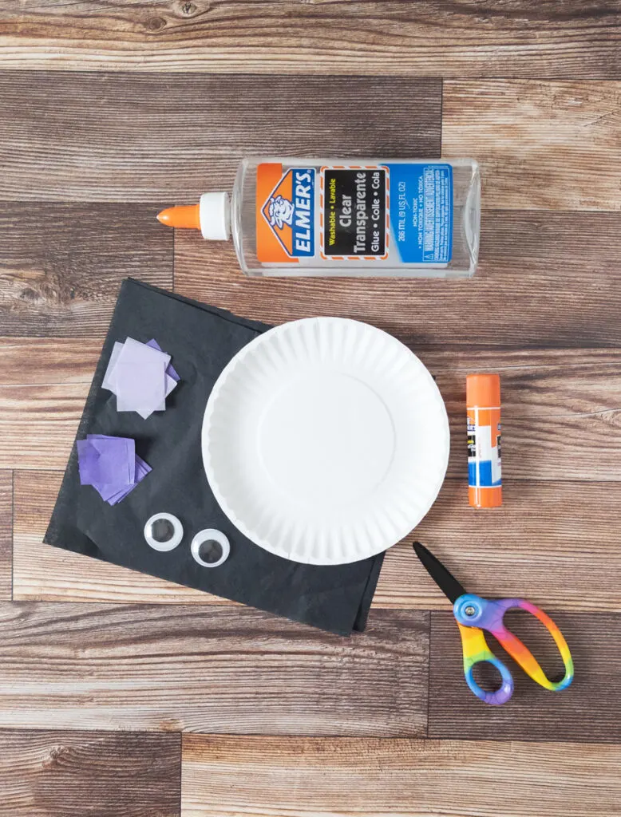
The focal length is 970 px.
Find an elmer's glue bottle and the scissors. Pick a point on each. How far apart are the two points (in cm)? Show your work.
Elmer's glue bottle: pixel (346, 216), depth ~ 57.4 cm
Scissors: pixel (493, 623), depth ~ 59.6 cm
Difference across the image ~ 26.3 cm
Depth difference = 59.6 - 57.4 = 2.2 cm
Total distance = sqrt(difference across the image**2 + depth difference**2) = sqrt(26.3**2 + 2.2**2) = 26.4 cm
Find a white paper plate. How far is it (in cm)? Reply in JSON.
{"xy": [325, 440], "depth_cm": 60.8}
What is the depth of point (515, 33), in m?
0.61
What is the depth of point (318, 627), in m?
0.61
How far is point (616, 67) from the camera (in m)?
0.61
